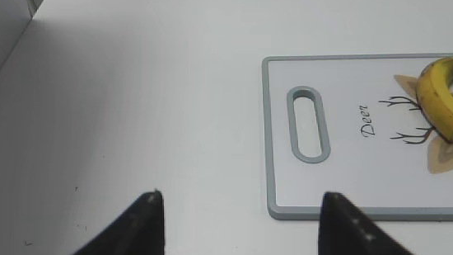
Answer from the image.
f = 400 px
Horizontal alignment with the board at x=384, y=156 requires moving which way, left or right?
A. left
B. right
B
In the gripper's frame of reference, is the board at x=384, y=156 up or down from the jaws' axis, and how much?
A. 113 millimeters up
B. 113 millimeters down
B
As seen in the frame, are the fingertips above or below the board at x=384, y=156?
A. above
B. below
B
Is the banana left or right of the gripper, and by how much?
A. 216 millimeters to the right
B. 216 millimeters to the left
A
